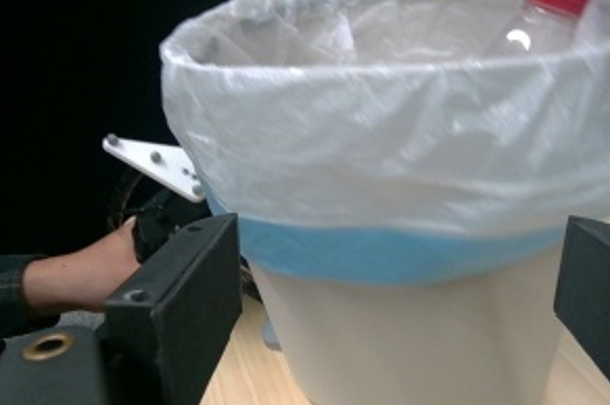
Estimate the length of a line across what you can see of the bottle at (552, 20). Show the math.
Actual size ≈ 2.5 cm
Endpoints: (523, 4), (572, 32)
Size in the image = sqrt((572 - 523)^2 + (32 - 4)^2) = 56 px
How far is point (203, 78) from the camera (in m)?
0.16
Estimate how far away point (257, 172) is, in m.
0.16
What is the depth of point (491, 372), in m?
0.24
